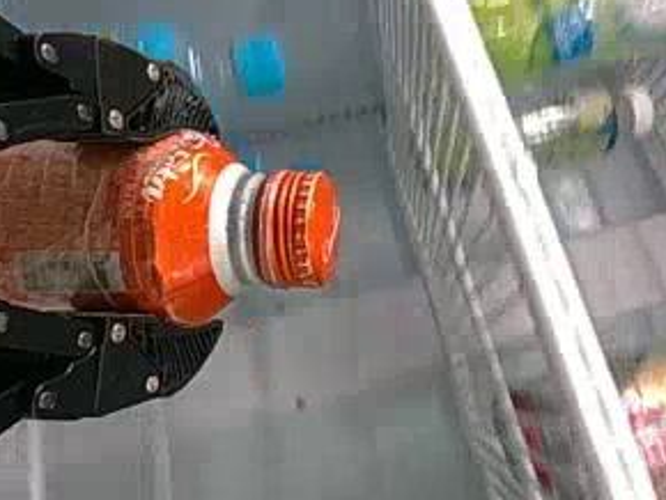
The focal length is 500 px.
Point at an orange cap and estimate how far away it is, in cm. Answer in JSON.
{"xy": [297, 216], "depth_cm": 14.2}
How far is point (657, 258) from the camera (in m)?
0.489
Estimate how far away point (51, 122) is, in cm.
11.7
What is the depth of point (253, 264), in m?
0.148
